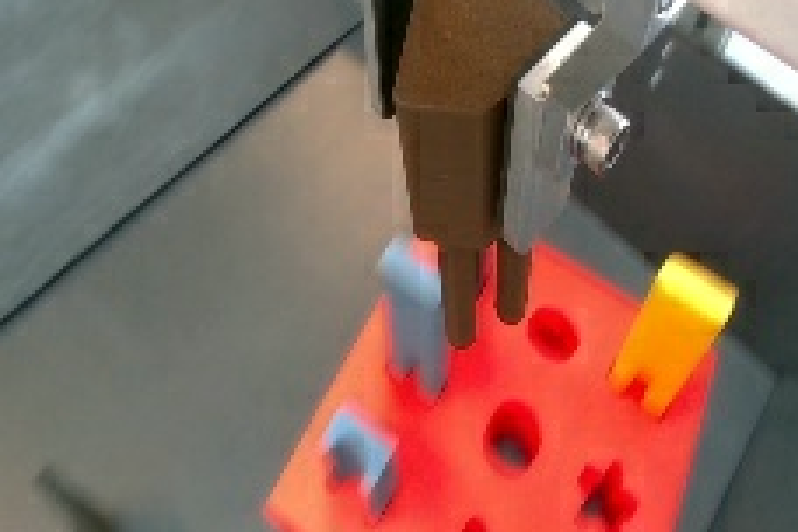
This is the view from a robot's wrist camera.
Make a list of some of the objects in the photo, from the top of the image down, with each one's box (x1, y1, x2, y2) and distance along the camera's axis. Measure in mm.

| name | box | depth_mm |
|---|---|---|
| blue block | [378, 238, 448, 396] | 305 |
| yellow block | [609, 256, 738, 416] | 304 |
| blue block | [322, 406, 399, 518] | 325 |

